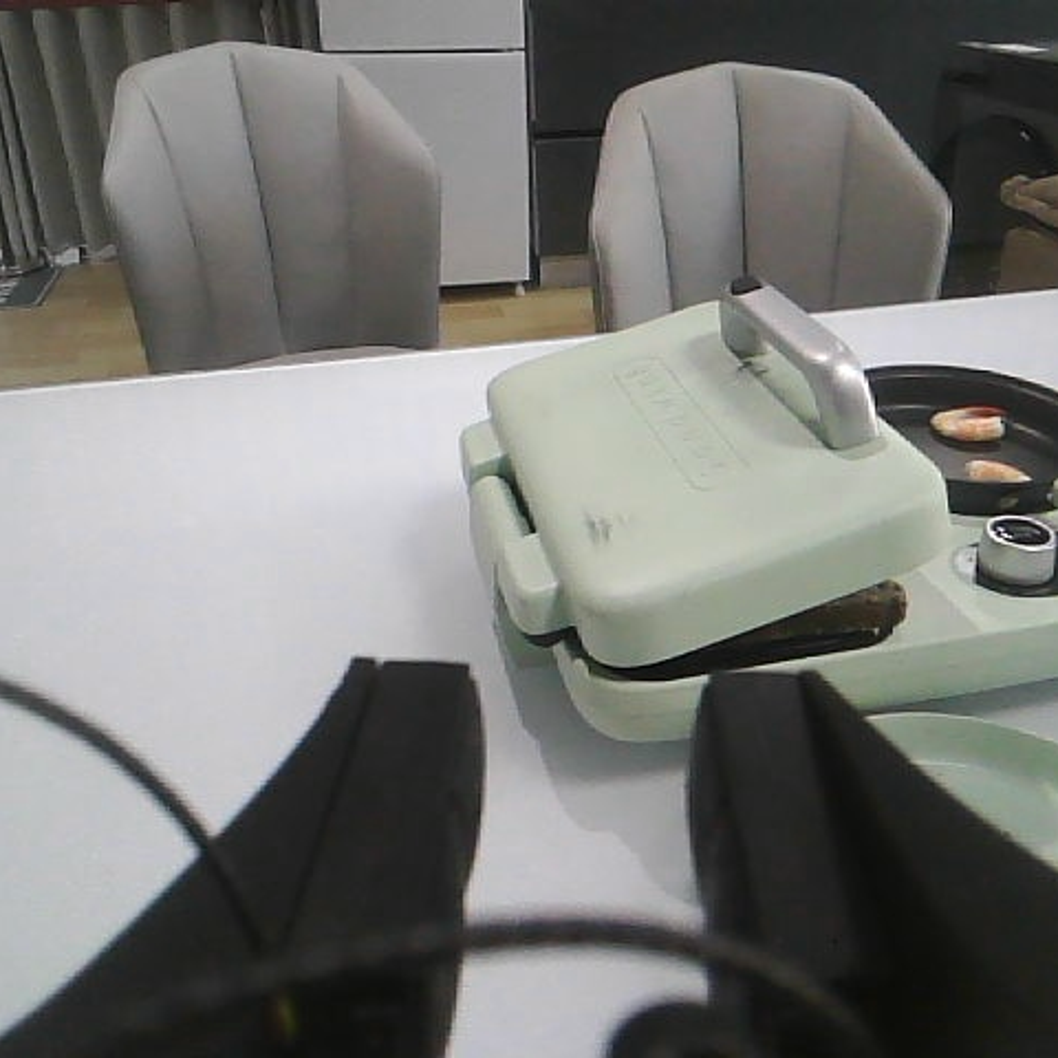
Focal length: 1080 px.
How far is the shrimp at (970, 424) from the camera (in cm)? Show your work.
Physical span ≈ 4.2 cm
Endpoints: (931, 424), (1003, 424)
Apparent span = 1003 − 931 = 72 px
Depth = focal length × physical span / apparent span = 1080 × 4.2 / 72 = 63.0 cm
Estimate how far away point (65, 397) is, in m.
0.850
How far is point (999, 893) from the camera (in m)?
0.071
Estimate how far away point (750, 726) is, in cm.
10.2
